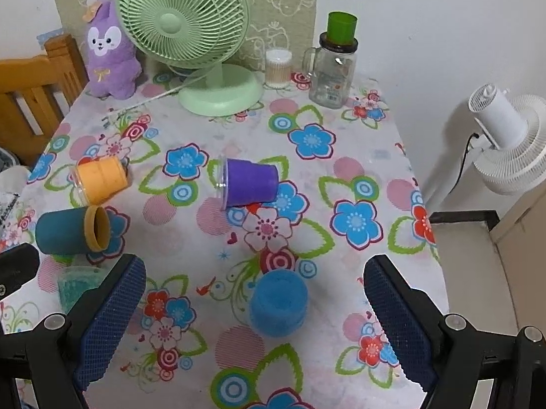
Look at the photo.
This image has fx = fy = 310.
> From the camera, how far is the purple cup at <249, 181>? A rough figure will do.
Roughly 41 cm.
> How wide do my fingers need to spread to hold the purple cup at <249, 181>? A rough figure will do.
It measures about 8 cm.
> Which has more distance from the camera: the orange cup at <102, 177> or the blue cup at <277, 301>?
The orange cup, by depth.
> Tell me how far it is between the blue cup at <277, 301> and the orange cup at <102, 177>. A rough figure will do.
I get 31 cm.
